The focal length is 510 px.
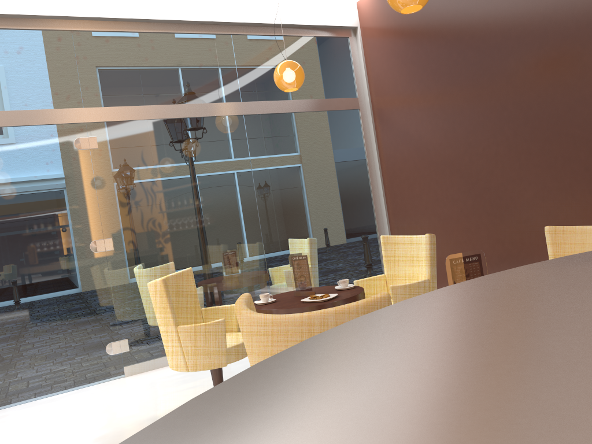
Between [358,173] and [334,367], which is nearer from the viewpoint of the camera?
[334,367]

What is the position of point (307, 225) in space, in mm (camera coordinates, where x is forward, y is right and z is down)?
(5955, 131, 44)

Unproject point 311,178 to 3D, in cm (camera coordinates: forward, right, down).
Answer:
(601, 18, -51)

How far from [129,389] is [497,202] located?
376 centimetres

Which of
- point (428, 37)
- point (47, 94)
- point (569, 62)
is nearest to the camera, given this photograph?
point (569, 62)

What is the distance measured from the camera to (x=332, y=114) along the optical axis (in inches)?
244

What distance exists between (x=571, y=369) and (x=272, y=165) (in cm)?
536

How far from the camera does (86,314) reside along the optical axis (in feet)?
16.0

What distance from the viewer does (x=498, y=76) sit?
456 cm

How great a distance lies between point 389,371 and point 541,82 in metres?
4.21

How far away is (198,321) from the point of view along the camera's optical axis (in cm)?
410

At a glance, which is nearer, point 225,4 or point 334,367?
point 334,367

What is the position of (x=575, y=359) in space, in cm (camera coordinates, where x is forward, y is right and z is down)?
(55, 30, 15)

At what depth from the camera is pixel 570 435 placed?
1.29 feet

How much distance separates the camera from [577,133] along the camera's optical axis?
3906mm

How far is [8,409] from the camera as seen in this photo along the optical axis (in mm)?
4495

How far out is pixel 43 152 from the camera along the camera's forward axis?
4.79m

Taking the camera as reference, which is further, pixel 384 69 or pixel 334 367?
pixel 384 69

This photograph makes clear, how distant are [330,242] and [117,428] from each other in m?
3.21

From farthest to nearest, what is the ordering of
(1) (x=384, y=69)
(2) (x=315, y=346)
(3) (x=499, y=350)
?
(1) (x=384, y=69)
(2) (x=315, y=346)
(3) (x=499, y=350)

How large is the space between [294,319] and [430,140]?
428 cm

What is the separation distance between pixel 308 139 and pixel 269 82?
2.57ft

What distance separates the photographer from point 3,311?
457 cm
